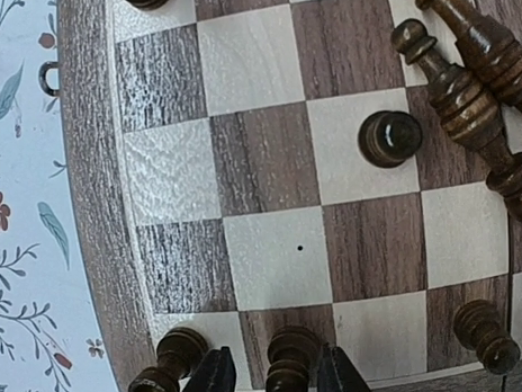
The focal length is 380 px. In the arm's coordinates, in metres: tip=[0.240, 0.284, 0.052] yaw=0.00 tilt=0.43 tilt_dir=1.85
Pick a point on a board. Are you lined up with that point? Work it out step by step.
Board: at (237, 220)
Spot straight below the gripper: (273, 363)
Error right in the picture ≈ -0.012 m
Error up in the picture ≈ 0.036 m
Picture right, in the arm's axes = (cos(yaw), sin(yaw)) = (cos(0.00), sin(0.00)) = (1.000, 0.000)
Picture up, in the arm's axes = (-sin(yaw), cos(yaw)) = (0.000, 1.000)
Move = error right × picture right + error up × picture up = -0.012 × (1.000, 0.000) + 0.036 × (0.000, 1.000) = (-0.012, 0.036) m
Goal = tip + move = (0.240, 0.284) + (-0.012, 0.036) = (0.228, 0.320) m
Distance to move = √((-0.012)² + 0.036²) = 0.038 m
Lined up (within 0.02 m)? 0.038 ≥ 0.02, so no
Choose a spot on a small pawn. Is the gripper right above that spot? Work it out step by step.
Small pawn: at (182, 347)
Spot straight below the gripper: (273, 363)
Error right in the picture ≈ -0.030 m
Error up in the picture ≈ -0.004 m
Picture right, in the arm's axes = (cos(yaw), sin(yaw)) = (cos(0.00), sin(0.00)) = (1.000, 0.000)
Picture up, in the arm's axes = (-sin(yaw), cos(yaw)) = (0.000, 1.000)
Move = error right × picture right + error up × picture up = -0.030 × (1.000, 0.000) + (-0.004) × (0.000, 1.000) = (-0.030, -0.004) m
Goal = tip + move = (0.240, 0.284) + (-0.030, -0.004) = (0.210, 0.280) m
Distance to move = √((-0.030)² + (-0.004)²) = 0.030 m
Lined up (within 0.02 m)? 0.030 ≥ 0.02, so no
